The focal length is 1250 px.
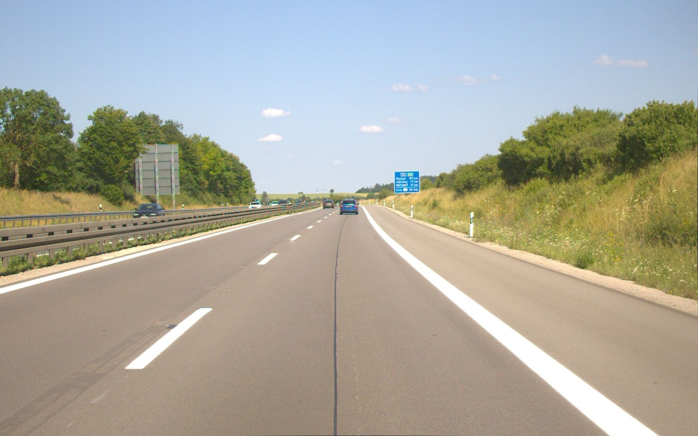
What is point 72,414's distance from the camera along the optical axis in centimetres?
877

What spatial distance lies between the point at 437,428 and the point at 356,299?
10635 mm

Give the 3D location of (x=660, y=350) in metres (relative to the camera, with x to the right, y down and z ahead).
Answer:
(3.22, 1.40, 12.79)

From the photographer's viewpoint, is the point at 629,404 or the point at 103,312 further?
the point at 103,312

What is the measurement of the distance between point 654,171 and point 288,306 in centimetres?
3099

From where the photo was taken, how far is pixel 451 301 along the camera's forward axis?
19.0 m

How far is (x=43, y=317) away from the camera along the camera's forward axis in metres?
15.8

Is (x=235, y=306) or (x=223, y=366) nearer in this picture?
(x=223, y=366)

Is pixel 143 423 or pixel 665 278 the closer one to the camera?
pixel 143 423

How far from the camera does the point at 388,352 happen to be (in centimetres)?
1262

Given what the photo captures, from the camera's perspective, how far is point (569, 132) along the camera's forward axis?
70.4 meters

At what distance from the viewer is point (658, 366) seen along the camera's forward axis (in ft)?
38.0

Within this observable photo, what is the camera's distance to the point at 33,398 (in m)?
9.48

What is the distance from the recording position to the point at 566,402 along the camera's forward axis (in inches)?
377

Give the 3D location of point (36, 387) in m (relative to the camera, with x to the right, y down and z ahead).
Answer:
(-2.49, 1.38, 10.01)

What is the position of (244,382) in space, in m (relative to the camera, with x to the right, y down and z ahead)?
(-0.85, 1.40, 10.42)

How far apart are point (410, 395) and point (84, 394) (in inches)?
100

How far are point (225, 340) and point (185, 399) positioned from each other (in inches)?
156

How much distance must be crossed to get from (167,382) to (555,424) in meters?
3.41

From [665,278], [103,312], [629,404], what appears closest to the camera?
[629,404]

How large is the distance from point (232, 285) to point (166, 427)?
13.4 m

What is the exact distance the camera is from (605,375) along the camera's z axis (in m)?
11.0

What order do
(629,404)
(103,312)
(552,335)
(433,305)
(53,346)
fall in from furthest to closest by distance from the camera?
(433,305) > (103,312) > (552,335) > (53,346) > (629,404)
